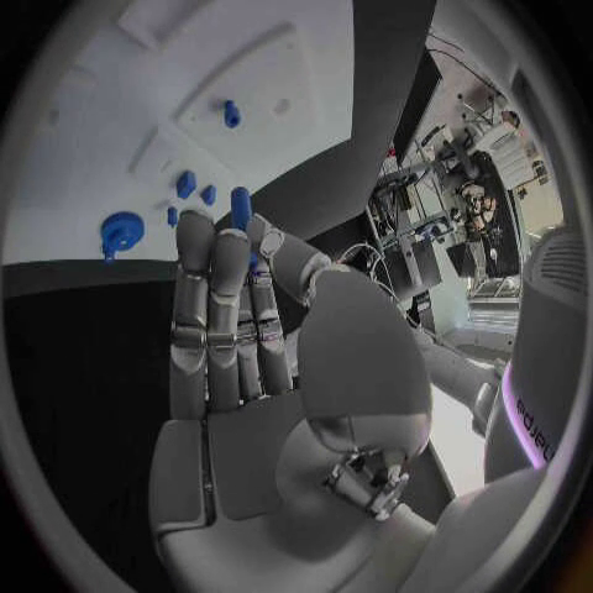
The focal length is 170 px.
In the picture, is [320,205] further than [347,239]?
No

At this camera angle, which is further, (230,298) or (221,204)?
(221,204)

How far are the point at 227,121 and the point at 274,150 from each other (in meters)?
0.10

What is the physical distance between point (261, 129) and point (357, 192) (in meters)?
0.35

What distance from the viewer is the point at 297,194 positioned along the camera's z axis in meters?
0.32

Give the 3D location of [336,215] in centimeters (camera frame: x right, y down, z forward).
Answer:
(15.3, -21.9, 53.0)

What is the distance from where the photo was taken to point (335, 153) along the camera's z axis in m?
0.23

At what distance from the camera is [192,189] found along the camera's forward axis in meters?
0.15

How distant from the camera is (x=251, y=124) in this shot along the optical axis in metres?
0.13

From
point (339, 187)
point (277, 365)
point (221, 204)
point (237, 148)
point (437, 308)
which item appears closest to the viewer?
point (277, 365)

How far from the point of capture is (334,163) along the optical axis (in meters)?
0.26

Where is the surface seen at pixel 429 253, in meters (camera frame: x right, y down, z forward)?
(1.099, -0.268, 1.047)

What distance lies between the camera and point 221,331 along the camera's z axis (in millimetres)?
83

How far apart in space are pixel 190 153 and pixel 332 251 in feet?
4.68

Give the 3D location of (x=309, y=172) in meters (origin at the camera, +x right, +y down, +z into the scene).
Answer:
(0.031, -0.174, 0.262)

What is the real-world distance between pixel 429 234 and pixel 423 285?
475mm

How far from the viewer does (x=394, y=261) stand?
114.2 centimetres

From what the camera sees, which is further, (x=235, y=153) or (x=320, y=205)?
(x=320, y=205)

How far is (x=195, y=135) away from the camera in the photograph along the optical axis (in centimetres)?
11.5

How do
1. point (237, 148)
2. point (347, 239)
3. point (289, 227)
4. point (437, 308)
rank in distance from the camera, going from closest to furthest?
point (237, 148) → point (289, 227) → point (347, 239) → point (437, 308)

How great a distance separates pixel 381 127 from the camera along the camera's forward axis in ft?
0.63

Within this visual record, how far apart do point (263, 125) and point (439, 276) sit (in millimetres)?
1518

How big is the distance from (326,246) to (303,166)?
1.26 metres
